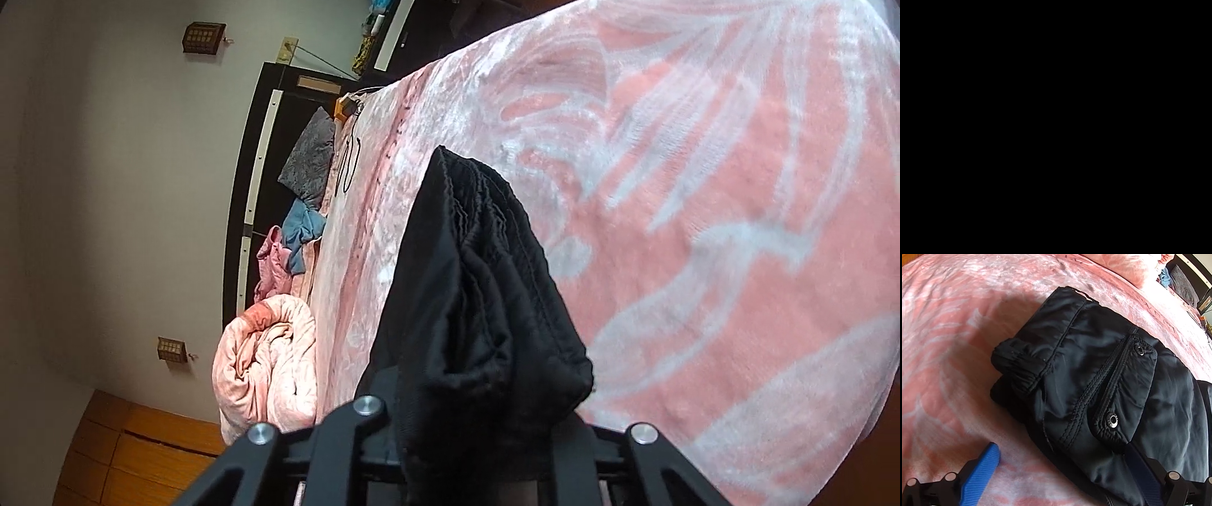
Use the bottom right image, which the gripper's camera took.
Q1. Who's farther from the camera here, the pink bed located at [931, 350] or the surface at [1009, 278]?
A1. surface at [1009, 278]

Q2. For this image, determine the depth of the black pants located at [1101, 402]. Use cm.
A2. 11.5

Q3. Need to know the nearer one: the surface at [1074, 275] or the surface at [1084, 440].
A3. surface at [1084, 440]

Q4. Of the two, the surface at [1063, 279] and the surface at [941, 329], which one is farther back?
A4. surface at [1063, 279]

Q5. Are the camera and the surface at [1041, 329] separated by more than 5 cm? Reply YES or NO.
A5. YES

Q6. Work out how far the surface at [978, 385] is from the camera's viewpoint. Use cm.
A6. 12.8

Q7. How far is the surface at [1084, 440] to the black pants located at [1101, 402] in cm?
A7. 3.3

